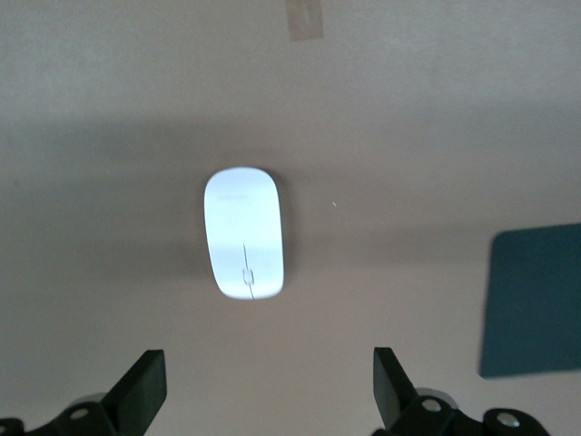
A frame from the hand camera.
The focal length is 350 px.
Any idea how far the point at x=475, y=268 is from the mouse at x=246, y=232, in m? 0.202 metres
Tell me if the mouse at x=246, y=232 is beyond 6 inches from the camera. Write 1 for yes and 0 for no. 1
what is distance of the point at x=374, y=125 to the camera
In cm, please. 26.4 centimetres
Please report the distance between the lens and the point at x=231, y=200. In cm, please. 26.6 centimetres
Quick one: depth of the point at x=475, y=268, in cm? 30.9 centimetres
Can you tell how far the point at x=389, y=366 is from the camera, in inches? 5.1 inches
